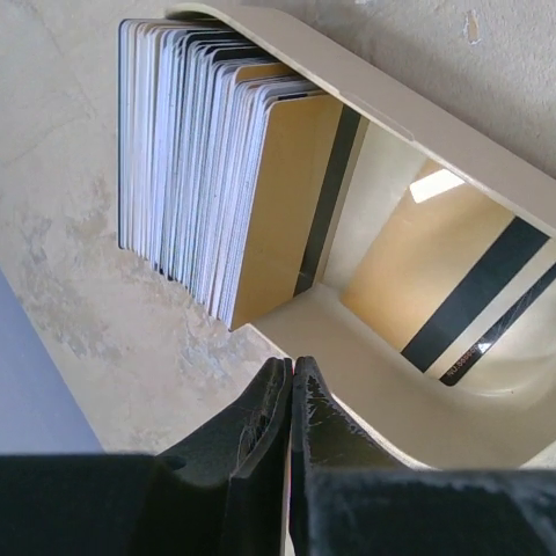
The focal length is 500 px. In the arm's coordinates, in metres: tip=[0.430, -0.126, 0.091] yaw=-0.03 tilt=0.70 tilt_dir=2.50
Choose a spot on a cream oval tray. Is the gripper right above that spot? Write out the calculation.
Cream oval tray: at (474, 423)
Going straight down, the gripper lands at: (397, 284)
Offset right in the image ≈ 0.040 m
Offset up in the image ≈ -0.047 m
Image right, in the arm's axes = (cos(yaw), sin(yaw)) = (cos(-0.03), sin(-0.03)) = (1.000, -0.030)
Image up, in the arm's axes = (-sin(yaw), cos(yaw)) = (0.030, 1.000)
Move = offset right × image right + offset up × image up = 0.040 × (1.000, -0.030) + (-0.047) × (0.030, 1.000) = (0.039, -0.048) m
Target = tip + move = (0.430, -0.126) + (0.039, -0.048) = (0.469, -0.174) m
Distance to move = √(0.039² + (-0.048)²) = 0.062 m
Lined up (within 0.02 m)? 0.062 ≥ 0.02, so no
